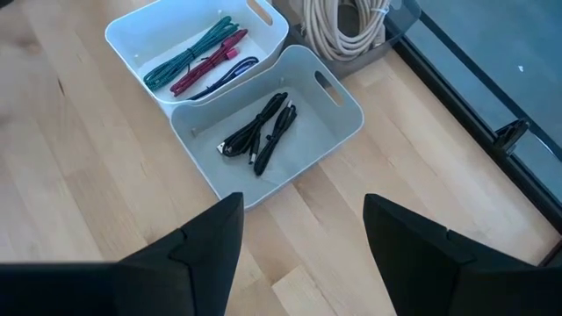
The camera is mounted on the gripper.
What distance is pixel <435, 104> from the camera at?
(1) 46.3 centimeters (2) 65.8 centimeters
-> 1
Let me know the depth of pixel <208, 133>.
(1) 73.5 centimeters (2) 38.9 centimeters
-> 2
Depth check: is pixel <193, 76> in front of pixel <243, 276> from the camera's point of view?
(1) Yes (2) No
-> 2
Distance of pixel <65, 162> from camera < 10 centimeters?
(1) No (2) Yes
-> 1
how far away is pixel <36, 100> from the camera in this shot
(1) 17.9 centimeters (2) 78.3 centimeters (3) 37.4 centimeters
-> 3
Pixel <506, 39> — depth?
(1) 382.5 centimeters (2) 123.5 centimeters (3) 180.0 centimeters (4) 262.4 centimeters
-> 3
